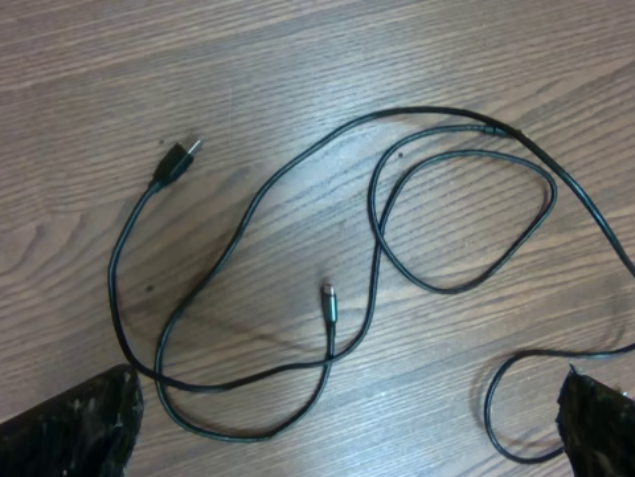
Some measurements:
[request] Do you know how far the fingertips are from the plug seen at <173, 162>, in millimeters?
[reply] 253 mm
